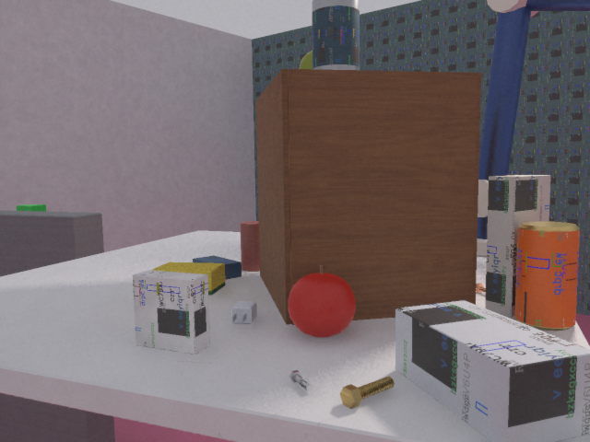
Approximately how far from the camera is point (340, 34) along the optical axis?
63.1cm

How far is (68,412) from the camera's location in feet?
5.42

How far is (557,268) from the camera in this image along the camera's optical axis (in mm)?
567

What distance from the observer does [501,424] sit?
0.34 metres

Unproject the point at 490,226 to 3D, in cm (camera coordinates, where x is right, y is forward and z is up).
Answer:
(25.4, 64.6, -0.7)

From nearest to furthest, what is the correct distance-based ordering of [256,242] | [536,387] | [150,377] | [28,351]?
1. [536,387]
2. [150,377]
3. [28,351]
4. [256,242]

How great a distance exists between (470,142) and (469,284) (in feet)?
0.60

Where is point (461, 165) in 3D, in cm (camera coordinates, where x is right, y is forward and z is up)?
(21.2, 63.4, 7.1)

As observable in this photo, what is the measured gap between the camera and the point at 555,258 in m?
0.57

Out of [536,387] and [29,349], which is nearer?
[536,387]

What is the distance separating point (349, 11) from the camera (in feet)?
2.07

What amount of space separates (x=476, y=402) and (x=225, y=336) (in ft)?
0.99

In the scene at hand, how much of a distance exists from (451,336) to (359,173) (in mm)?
270

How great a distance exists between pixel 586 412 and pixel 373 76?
41.2cm

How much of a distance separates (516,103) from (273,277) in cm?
64.4

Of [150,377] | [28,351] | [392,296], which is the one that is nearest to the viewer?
[150,377]

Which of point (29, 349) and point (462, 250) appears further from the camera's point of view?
point (462, 250)

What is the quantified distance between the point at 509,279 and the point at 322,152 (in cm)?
28.7

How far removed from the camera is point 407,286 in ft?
2.10

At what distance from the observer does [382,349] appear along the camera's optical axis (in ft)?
1.74

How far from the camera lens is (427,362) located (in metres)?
0.42

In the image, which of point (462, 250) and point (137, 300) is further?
point (462, 250)

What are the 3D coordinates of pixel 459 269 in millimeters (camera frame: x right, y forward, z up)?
(215, 649, -63)
